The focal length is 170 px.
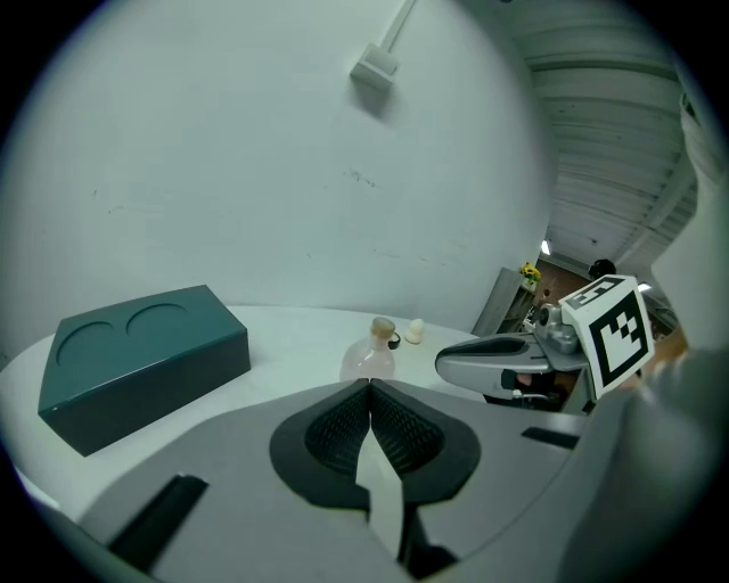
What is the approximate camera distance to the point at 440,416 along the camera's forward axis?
0.201ft

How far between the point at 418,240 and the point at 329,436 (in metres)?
0.500

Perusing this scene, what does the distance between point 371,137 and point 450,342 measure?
1.824 feet

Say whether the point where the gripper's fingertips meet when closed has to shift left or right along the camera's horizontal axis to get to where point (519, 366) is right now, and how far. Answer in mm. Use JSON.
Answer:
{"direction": "right", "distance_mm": 113}

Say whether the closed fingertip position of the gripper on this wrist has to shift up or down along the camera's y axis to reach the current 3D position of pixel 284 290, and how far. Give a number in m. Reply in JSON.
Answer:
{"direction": "up", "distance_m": 0.058}

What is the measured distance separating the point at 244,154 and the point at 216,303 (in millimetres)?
266

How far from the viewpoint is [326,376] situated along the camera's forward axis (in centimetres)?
24.6

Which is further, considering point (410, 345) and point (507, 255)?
point (507, 255)

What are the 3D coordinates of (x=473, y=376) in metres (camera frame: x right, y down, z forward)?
(0.093, 0.073, 0.128)

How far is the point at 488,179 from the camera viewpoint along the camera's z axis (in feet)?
1.689

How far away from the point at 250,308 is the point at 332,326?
0.181 m

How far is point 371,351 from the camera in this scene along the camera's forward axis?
214mm

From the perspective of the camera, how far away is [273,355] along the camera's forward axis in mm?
244

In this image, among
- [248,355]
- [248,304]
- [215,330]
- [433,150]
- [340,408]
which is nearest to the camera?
[340,408]

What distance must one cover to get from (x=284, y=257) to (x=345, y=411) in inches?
13.08

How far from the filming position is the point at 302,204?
12.14 inches

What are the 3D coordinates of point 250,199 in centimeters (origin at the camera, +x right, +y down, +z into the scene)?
(-21.5, -17.3, 26.0)

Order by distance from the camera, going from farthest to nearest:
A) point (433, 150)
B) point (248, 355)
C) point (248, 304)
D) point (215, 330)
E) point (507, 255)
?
1. point (507, 255)
2. point (433, 150)
3. point (248, 304)
4. point (248, 355)
5. point (215, 330)

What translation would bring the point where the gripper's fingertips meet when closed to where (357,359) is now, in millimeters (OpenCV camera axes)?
(-20, 33, 106)

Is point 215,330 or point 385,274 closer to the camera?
point 215,330

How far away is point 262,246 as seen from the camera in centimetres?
30.5

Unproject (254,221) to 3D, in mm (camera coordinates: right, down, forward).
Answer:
(-212, -137, 280)

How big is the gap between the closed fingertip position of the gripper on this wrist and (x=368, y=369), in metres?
0.109

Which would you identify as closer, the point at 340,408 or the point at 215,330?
the point at 340,408

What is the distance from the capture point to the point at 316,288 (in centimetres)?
39.5

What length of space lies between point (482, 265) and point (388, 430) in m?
0.860

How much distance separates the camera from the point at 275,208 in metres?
0.288
